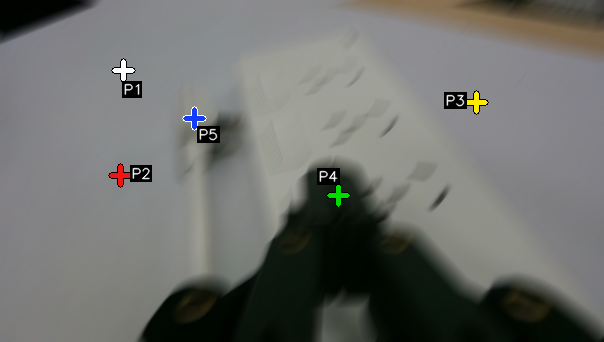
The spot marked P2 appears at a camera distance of 7 inches.
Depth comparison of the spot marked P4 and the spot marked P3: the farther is the spot marked P3.
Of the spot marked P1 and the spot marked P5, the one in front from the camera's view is the spot marked P5.
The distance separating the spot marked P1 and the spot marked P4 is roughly 10 inches.
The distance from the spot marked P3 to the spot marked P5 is 6 inches.
